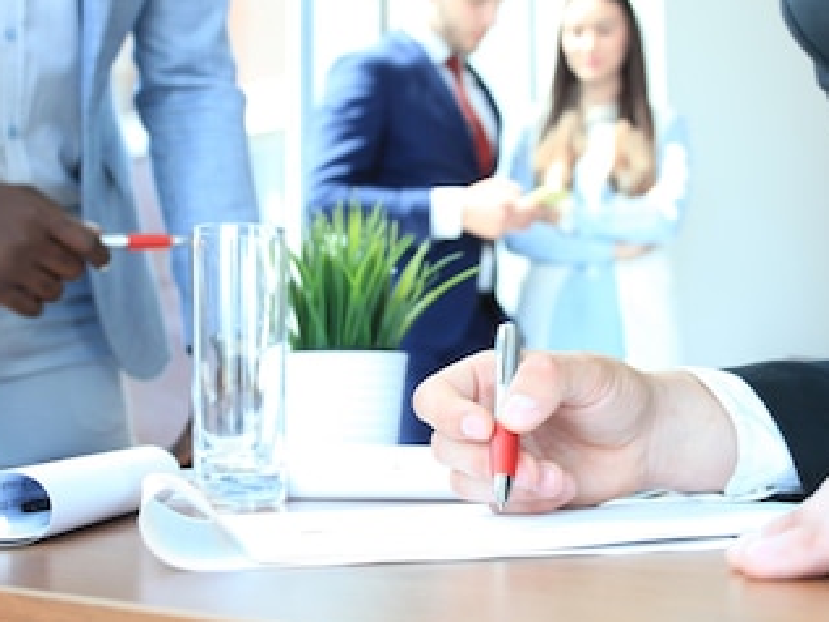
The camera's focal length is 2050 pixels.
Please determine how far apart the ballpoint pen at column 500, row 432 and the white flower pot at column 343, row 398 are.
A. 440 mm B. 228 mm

A

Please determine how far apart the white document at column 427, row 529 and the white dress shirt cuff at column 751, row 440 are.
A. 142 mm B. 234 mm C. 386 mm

B

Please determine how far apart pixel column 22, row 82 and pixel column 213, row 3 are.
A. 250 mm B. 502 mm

A

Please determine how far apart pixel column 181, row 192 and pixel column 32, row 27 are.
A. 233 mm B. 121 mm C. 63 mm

A

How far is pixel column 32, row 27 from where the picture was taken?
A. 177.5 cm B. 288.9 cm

A

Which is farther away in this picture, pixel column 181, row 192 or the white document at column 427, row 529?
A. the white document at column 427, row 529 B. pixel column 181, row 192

B

